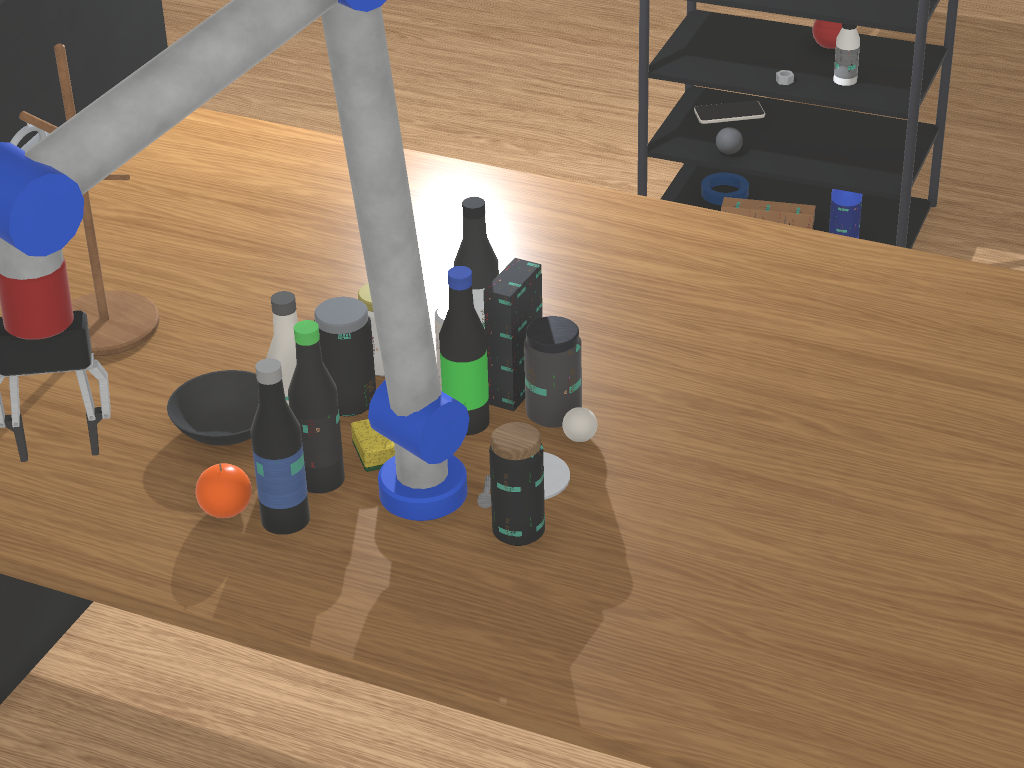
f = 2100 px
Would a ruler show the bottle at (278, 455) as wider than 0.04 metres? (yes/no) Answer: yes
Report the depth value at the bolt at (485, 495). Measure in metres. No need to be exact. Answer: ~2.6 metres
